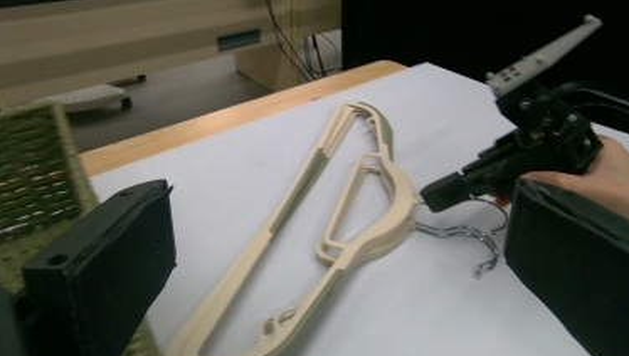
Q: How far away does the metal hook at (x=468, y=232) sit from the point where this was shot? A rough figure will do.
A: Around 357 mm.
